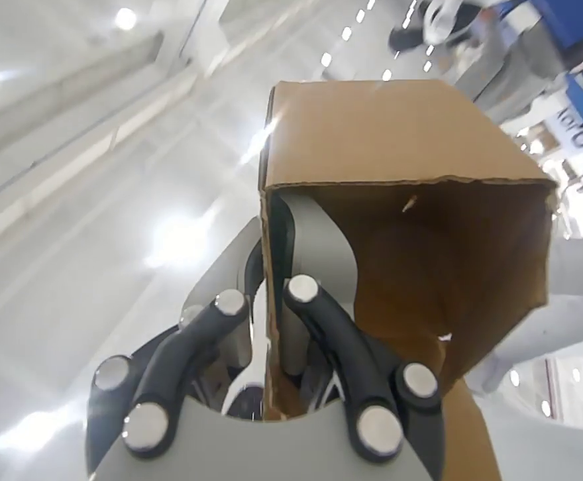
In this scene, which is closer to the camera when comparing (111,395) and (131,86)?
(111,395)

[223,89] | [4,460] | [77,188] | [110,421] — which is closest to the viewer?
[110,421]

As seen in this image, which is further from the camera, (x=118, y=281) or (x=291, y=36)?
(x=291, y=36)

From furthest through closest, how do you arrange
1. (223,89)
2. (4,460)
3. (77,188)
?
(223,89) > (77,188) > (4,460)

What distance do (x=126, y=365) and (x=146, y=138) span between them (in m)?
4.79

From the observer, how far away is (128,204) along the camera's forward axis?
384.6cm

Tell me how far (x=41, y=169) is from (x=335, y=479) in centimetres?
422.1

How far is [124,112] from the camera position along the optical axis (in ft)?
12.44

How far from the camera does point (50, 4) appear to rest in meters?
3.27

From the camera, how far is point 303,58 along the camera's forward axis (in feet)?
17.72

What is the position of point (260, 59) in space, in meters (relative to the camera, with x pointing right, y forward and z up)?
(-0.454, 5.159, 3.152)

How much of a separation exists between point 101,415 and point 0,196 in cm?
416.7

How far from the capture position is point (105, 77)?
3932 millimetres

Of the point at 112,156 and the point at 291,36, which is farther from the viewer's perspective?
the point at 291,36

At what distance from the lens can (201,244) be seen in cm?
402.4

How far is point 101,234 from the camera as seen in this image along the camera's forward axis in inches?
143.22

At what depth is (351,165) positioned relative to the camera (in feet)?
0.32

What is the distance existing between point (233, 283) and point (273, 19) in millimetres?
6346

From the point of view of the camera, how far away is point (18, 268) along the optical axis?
3.22 m

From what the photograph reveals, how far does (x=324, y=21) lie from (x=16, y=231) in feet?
20.53

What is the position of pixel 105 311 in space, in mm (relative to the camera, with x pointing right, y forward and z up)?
(-2045, 3431, -799)

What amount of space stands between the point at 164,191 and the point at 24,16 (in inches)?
107.06

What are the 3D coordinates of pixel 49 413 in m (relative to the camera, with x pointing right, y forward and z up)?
(-2.430, 3.025, -1.771)
